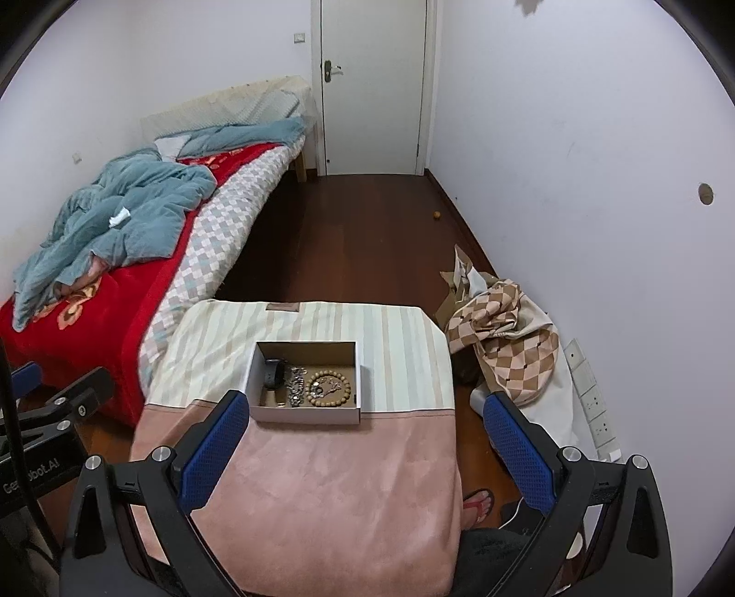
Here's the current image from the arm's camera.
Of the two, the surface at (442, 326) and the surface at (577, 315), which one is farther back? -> surface at (442, 326)
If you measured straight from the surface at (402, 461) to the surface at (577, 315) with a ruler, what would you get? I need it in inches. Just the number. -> 28.3
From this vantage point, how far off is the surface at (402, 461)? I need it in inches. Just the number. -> 15.6
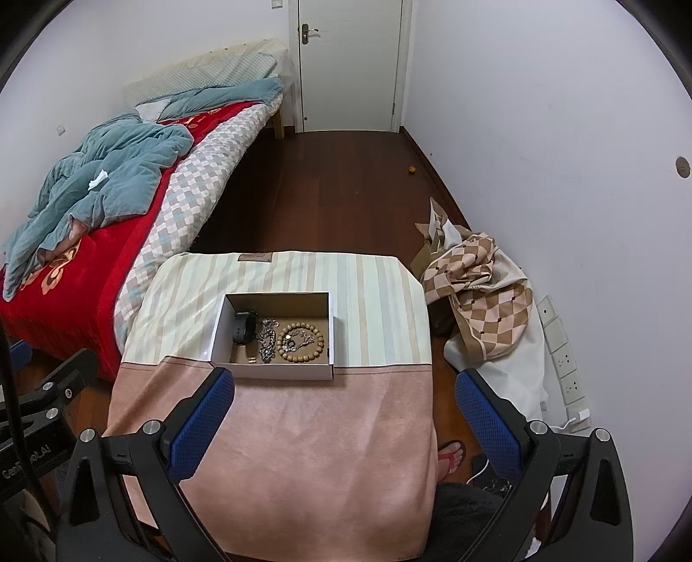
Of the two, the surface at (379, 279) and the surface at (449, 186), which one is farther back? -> surface at (449, 186)
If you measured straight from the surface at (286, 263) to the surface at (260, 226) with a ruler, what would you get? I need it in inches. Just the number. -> 33.9
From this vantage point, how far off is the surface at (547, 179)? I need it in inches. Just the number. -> 23.8
